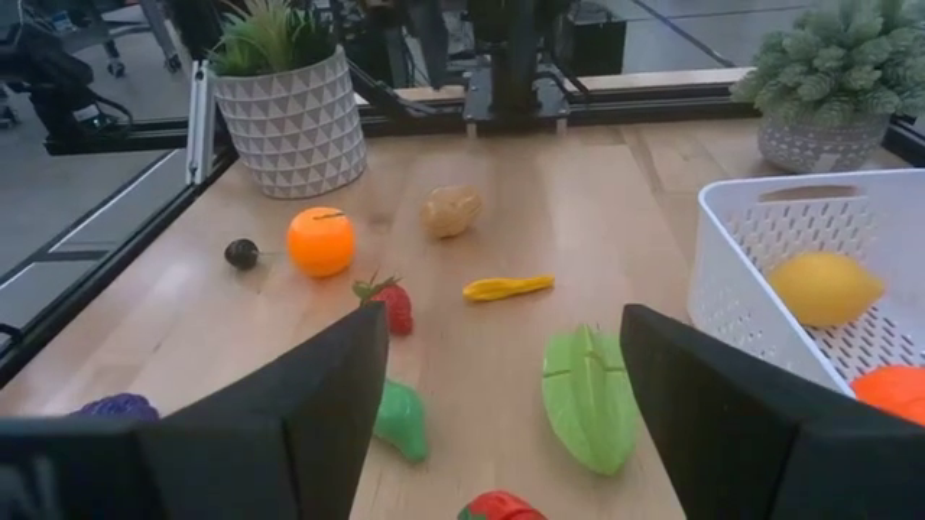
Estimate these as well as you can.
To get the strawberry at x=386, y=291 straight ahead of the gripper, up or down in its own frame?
down
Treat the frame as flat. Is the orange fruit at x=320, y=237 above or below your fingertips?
above
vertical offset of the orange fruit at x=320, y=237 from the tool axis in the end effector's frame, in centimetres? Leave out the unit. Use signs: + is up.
-5.3
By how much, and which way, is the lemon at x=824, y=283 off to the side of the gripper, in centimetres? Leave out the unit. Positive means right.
19.8
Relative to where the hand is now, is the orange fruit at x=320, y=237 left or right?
left
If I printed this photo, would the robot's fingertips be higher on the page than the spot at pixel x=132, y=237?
no
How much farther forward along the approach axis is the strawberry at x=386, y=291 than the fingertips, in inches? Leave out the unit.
7.4
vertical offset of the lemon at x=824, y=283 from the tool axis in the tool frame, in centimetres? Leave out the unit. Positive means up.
-5.2
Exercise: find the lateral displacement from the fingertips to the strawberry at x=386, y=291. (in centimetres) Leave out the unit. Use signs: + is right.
-5.9
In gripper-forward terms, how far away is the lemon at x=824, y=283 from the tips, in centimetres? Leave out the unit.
14.9
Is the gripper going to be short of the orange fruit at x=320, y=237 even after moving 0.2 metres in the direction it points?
yes
